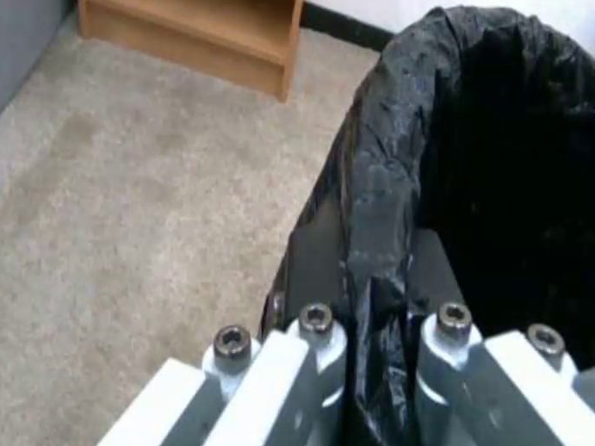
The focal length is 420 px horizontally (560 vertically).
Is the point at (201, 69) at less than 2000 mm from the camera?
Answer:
Yes
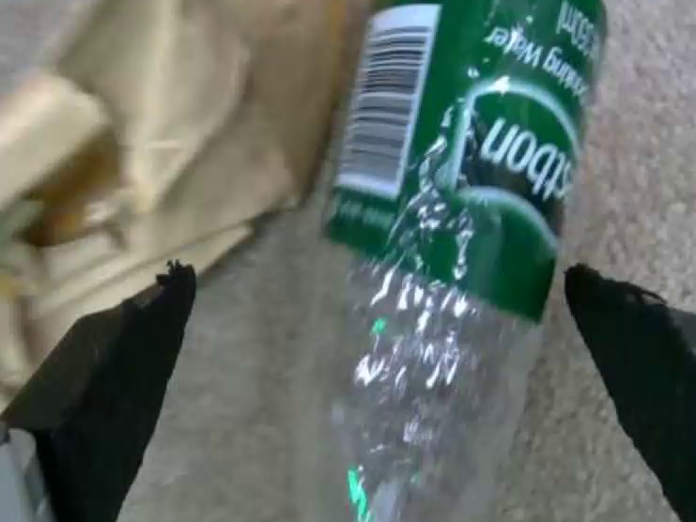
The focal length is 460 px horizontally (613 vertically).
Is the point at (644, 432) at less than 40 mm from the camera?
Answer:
No
